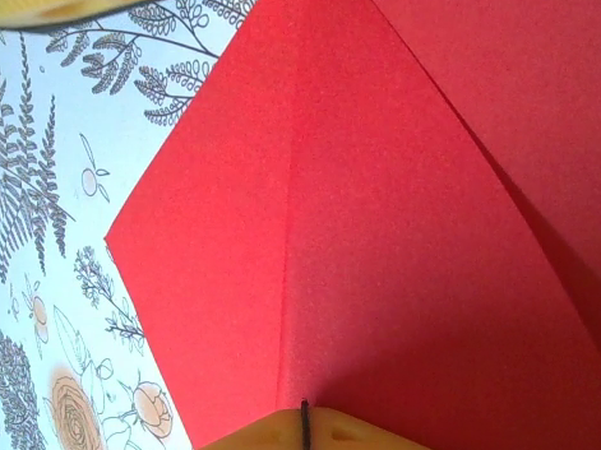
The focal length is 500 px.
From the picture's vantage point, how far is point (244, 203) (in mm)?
97

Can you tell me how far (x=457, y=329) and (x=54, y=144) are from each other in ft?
0.436

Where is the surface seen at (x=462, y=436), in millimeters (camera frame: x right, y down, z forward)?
(24, 32, 73)

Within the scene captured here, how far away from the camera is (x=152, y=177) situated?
0.118 meters

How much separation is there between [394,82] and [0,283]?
0.195m

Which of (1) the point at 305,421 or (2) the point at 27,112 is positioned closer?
(1) the point at 305,421

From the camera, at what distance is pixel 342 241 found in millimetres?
83

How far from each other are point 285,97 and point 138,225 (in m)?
0.058

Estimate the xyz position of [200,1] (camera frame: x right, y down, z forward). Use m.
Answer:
(-0.020, -0.044, 0.100)

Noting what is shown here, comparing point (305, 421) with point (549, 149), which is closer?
point (549, 149)

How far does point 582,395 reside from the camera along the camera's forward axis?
0.062m

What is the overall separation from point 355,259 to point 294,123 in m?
0.026

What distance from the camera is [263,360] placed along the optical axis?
100 mm

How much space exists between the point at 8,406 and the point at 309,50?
221mm

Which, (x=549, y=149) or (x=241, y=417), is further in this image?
(x=241, y=417)

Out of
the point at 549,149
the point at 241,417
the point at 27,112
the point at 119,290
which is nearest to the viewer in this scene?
the point at 549,149

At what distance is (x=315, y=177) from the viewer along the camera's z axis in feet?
0.279

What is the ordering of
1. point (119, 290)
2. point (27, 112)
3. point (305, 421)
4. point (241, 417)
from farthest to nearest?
point (27, 112), point (119, 290), point (241, 417), point (305, 421)

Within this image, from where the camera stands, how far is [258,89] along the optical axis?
3.58 inches

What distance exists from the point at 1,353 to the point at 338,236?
199mm

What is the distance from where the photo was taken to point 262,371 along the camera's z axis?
101mm

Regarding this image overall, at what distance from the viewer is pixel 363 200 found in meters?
0.079

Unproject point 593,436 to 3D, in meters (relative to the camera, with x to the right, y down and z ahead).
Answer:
(0.037, 0.027, 0.061)
